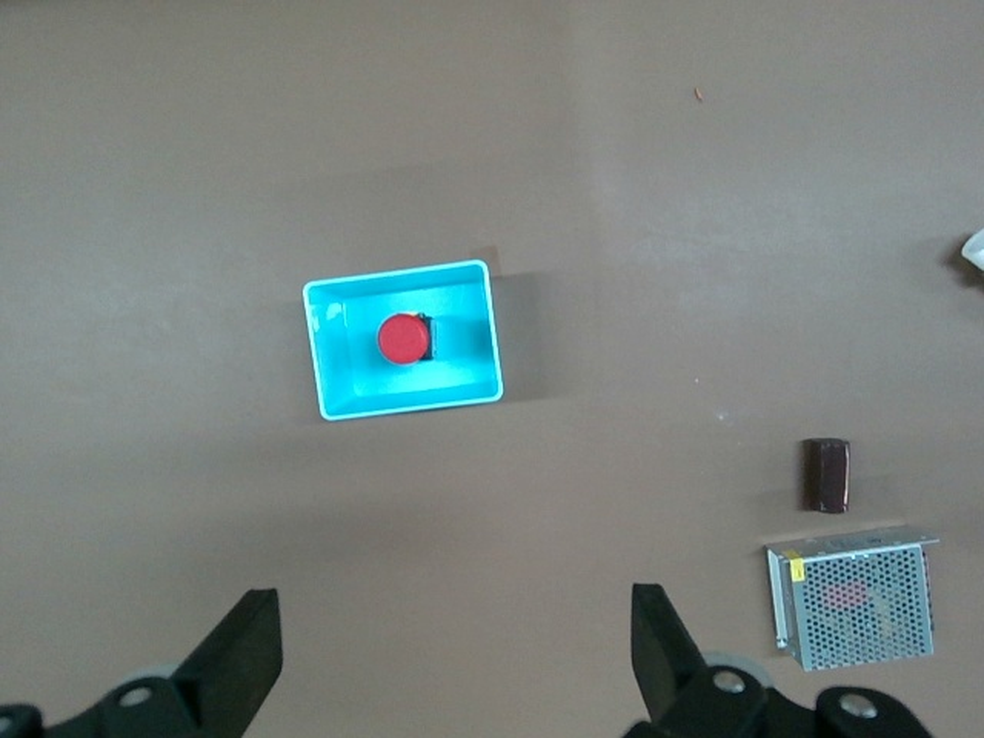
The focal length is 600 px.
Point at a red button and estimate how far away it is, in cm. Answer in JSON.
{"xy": [403, 337], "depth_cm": 45.0}
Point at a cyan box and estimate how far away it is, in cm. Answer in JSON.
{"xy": [415, 403], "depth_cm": 47.9}
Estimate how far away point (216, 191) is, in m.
0.525
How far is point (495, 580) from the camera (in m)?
0.542
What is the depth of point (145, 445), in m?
0.544
